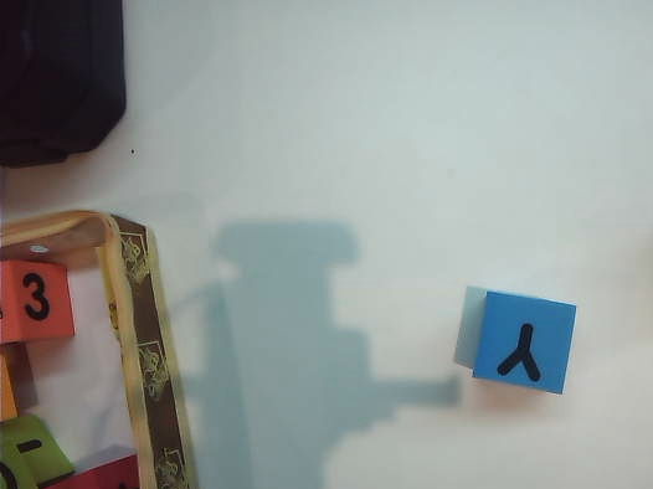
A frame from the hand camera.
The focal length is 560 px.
Suppose someone rolled the orange block at (34,288) directly at the blue block at (517,322). Would it head toward the left or right of the photo?
[a] right
[b] left
Answer: a
Suppose the orange block at (34,288) gets flicked horizontally so it leaves the picture as soon as possible. Does it go left or right?
[a] right
[b] left
Answer: b
